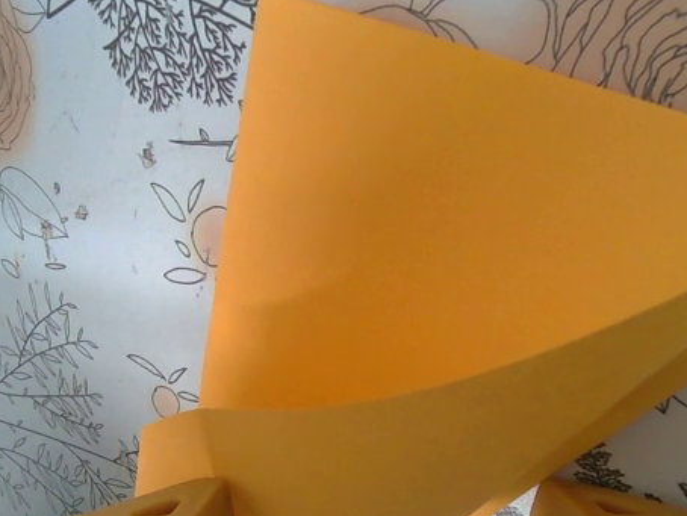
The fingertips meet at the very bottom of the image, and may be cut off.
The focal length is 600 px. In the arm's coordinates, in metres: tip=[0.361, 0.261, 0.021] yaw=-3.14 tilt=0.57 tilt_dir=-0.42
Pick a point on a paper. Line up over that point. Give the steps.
Paper: at (507, 276)
Going straight down, the gripper lands at: (391, 504)
Offset right in the image ≈ 0.015 m
Offset up in the image ≈ 0.037 m
Image right, in the arm's axes = (cos(yaw), sin(yaw)) = (cos(-3.14), sin(-3.14)) = (-1.000, -0.002)
Image up, in the arm's axes = (-sin(yaw), cos(yaw)) = (0.002, -1.000)
Move = offset right × image right + offset up × image up = 0.015 × (-1.000, -0.002) + 0.037 × (0.002, -1.000) = (-0.015, -0.037) m
New position = tip + move = (0.361, 0.261) + (-0.015, -0.037) = (0.346, 0.224) m
Distance to move = √((-0.015)² + (-0.037)²) = 0.040 m
Lined up before the move (within 0.02 m)? 0.040 ≥ 0.02, so no
